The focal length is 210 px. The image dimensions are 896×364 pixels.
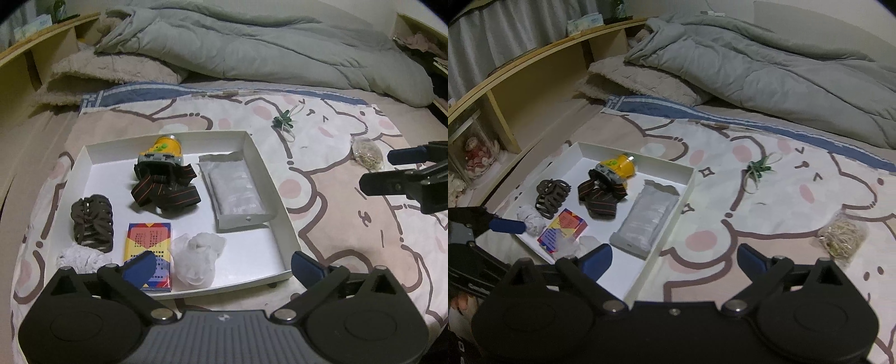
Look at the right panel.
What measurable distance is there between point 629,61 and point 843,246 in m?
0.785

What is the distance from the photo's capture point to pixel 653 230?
33.0 centimetres

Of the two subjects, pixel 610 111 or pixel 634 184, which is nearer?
pixel 634 184

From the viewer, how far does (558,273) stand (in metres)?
0.074

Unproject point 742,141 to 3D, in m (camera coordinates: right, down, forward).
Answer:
(0.156, -0.123, 0.461)

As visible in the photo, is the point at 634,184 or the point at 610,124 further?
the point at 610,124

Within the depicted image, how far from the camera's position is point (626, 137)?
1.802 ft

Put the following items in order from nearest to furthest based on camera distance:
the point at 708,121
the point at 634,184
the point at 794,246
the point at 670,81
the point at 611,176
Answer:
the point at 794,246, the point at 611,176, the point at 634,184, the point at 708,121, the point at 670,81

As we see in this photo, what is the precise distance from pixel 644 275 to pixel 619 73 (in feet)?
2.103

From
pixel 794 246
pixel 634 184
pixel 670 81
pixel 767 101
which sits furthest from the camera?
pixel 670 81

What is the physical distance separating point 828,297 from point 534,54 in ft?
2.696

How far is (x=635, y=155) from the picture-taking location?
1.424ft

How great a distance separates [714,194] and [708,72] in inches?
16.68

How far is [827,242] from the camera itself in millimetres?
284

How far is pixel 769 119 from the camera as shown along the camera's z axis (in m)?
0.587

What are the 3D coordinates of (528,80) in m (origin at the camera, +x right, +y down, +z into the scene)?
(-0.661, -0.510, 0.657)

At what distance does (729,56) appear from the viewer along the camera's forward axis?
0.590 metres

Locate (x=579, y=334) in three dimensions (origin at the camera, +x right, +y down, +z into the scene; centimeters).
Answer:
(-2.5, 3.6, 4.0)

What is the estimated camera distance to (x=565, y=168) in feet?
1.535

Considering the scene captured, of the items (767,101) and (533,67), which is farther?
(533,67)

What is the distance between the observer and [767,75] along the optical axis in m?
0.564

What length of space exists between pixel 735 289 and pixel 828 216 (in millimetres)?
238

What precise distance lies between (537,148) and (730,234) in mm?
651
